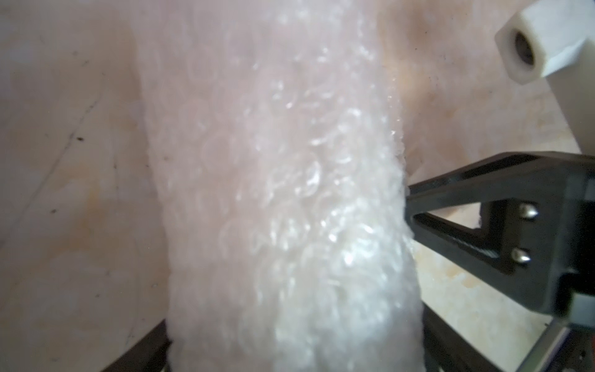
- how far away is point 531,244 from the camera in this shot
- 10.0 centimeters.
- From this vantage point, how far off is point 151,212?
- 10.5 centimeters.
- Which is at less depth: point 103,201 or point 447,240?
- Point 103,201.
